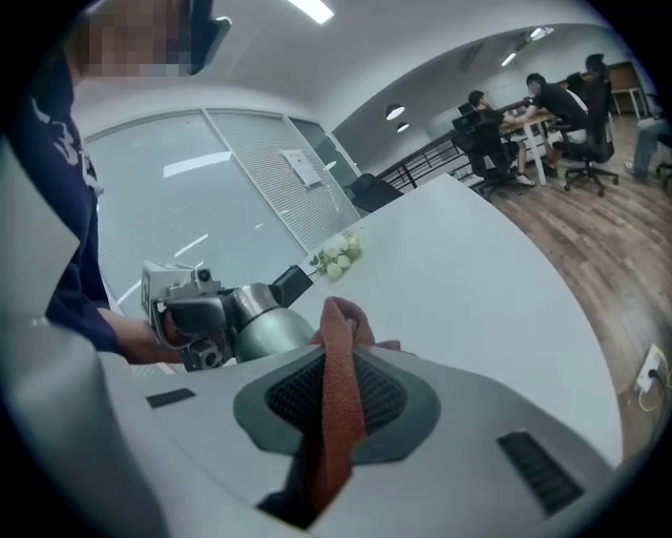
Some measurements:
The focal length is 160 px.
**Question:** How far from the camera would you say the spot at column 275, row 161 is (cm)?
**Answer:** Close to 125.7 cm.

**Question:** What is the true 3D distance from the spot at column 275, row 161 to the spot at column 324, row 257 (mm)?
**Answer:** Roughly 1398 mm in a straight line.

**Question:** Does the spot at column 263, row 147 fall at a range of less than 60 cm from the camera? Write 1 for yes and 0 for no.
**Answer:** 0

